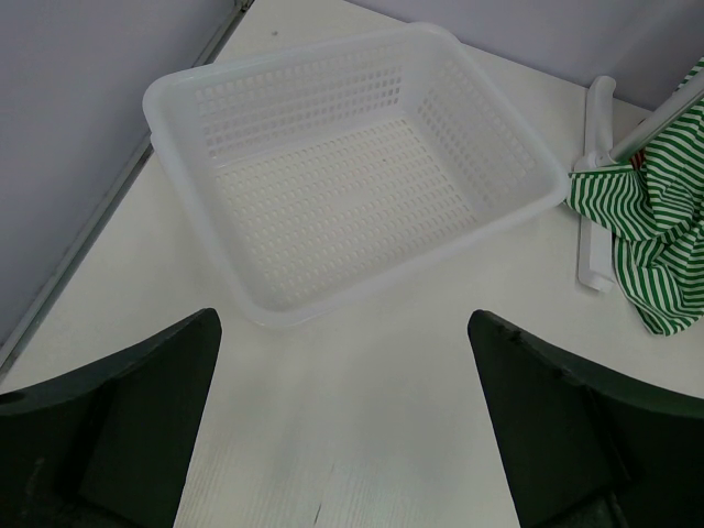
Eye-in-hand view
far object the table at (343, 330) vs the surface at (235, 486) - The table at (343, 330)
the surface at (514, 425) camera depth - 11.5 centimeters
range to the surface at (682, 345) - 48.6 centimeters
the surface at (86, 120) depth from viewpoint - 41.6 centimeters
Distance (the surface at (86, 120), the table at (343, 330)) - 32.6 centimeters
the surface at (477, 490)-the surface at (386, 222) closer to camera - The surface at (477, 490)
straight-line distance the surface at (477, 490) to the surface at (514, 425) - 31.3 centimeters
